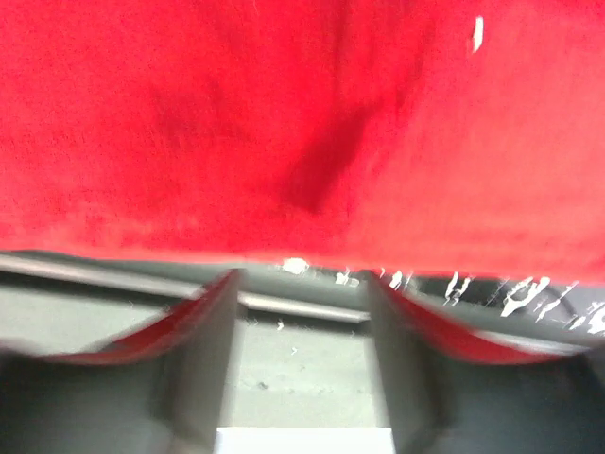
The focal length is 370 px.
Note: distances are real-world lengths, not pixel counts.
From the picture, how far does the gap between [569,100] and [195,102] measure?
155 mm

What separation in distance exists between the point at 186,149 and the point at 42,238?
0.237ft

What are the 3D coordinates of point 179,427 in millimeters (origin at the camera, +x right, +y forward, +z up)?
(-28, 80, -42)

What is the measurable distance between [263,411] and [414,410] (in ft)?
0.70

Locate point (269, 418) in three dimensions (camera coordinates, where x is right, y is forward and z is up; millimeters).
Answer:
(-28, 280, -142)

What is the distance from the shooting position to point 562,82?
0.15 metres

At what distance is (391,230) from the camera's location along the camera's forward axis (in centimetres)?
18.5

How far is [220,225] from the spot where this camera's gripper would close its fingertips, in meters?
0.04

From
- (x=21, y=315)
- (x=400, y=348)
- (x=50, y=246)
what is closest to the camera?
(x=400, y=348)

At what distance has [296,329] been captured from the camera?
0.23 meters

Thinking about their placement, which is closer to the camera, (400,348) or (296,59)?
(400,348)

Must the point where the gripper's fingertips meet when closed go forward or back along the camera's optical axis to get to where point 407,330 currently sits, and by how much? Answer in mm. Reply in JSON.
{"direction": "back", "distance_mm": 59}

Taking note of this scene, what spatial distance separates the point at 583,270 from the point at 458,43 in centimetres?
17.9

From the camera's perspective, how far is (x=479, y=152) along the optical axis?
6.52 inches

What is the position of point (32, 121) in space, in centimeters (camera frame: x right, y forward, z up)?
(-9.2, 12.4, 3.7)

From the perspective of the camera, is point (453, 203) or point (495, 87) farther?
point (453, 203)

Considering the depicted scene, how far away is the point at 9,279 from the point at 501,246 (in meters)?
0.25

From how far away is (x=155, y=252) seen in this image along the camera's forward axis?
0.544ft

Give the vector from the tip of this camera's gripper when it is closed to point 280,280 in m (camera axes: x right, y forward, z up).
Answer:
(-0.012, 0.050, -0.007)

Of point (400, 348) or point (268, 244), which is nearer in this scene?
point (400, 348)

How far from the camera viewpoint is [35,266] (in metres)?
0.16

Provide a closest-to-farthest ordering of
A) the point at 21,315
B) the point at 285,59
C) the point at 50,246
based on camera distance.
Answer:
1. the point at 285,59
2. the point at 50,246
3. the point at 21,315

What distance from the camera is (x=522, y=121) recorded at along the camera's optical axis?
0.16 m

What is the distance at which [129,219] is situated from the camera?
15.3cm

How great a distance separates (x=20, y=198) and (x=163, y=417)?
11.6 centimetres

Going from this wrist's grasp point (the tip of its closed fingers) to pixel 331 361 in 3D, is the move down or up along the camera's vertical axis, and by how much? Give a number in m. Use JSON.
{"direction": "down", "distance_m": 0.070}

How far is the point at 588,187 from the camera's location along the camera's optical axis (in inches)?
7.50
